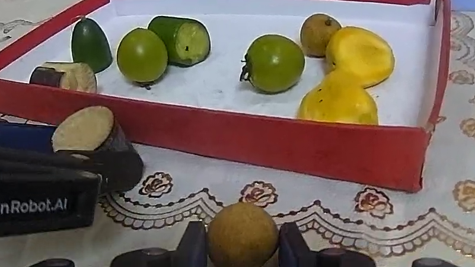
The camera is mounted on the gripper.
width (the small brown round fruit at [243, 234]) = 0.9 inches
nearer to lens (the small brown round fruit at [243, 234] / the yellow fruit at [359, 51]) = the small brown round fruit
